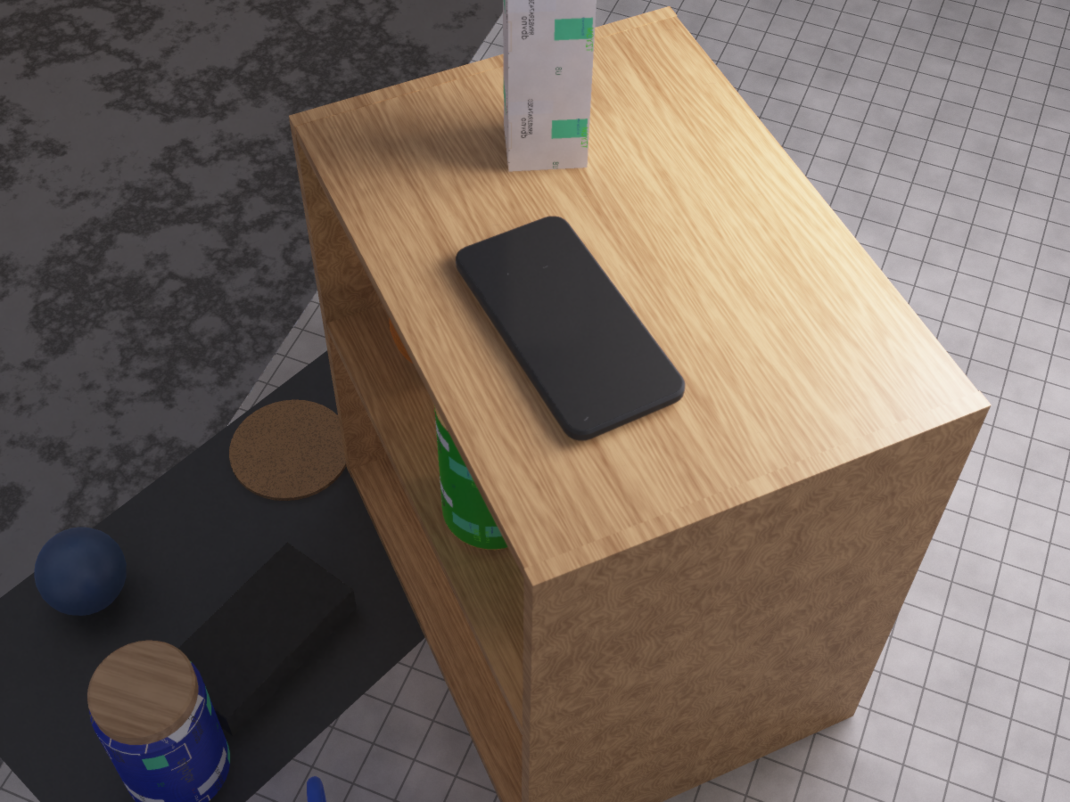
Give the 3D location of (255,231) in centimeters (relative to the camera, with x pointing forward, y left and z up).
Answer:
(256.9, 50.0, 30.4)

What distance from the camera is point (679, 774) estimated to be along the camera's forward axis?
99.0 cm

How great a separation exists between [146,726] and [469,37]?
2.20 m

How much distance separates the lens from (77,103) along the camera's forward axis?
2.77 m

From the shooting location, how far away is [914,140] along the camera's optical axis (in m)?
1.43

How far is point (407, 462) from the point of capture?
3.128 ft

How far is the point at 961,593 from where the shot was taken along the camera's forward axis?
1.12 meters

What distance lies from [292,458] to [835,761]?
49.2 centimetres

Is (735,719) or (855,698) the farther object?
(855,698)

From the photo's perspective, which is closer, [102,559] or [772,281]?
[772,281]

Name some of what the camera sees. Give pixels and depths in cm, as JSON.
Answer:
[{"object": "ball", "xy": [80, 571], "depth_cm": 105.6}, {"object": "jar", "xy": [158, 724], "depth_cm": 90.9}]

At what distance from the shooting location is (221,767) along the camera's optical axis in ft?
3.29

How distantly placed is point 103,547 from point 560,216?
0.47 m

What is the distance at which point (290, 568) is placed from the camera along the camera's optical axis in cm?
109.6

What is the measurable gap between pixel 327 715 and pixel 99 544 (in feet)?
0.70

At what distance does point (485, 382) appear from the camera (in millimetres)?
760

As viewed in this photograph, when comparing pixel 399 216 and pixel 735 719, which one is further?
pixel 735 719

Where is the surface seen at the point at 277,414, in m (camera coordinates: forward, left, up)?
(1.215, 0.218, -0.012)
